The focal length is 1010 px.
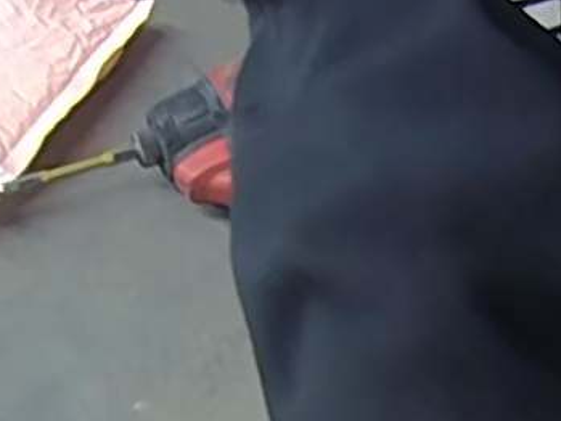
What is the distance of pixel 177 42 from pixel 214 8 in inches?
1.50

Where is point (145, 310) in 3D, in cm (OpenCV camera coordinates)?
(-6.4, 4.7, 47.9)

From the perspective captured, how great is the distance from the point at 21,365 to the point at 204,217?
119 millimetres

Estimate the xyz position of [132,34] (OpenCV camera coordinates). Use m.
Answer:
(-0.089, -0.106, 0.607)

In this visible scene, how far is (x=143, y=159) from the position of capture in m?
0.507

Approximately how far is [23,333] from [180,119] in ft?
0.413

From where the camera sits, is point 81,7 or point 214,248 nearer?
point 214,248

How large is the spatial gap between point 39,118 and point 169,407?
0.611 feet

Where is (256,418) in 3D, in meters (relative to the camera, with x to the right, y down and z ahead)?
(-0.010, 0.088, 0.430)

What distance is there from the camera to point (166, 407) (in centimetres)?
43.8

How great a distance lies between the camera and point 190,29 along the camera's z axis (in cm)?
64.2

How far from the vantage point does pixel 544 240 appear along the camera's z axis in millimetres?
155

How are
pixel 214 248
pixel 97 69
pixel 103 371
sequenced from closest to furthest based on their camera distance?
pixel 103 371 → pixel 214 248 → pixel 97 69

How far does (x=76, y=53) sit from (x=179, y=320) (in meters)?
0.188

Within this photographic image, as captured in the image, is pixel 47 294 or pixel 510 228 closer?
pixel 510 228

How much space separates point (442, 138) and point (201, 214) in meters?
0.362

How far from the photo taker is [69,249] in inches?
20.38

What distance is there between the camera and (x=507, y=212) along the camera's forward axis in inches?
6.11

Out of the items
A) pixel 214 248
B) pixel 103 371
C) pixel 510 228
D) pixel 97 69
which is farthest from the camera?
pixel 97 69

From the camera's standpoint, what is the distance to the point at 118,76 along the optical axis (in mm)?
596

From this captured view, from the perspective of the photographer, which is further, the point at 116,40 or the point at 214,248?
the point at 116,40

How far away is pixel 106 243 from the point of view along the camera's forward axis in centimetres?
52.1

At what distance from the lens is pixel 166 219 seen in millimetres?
530
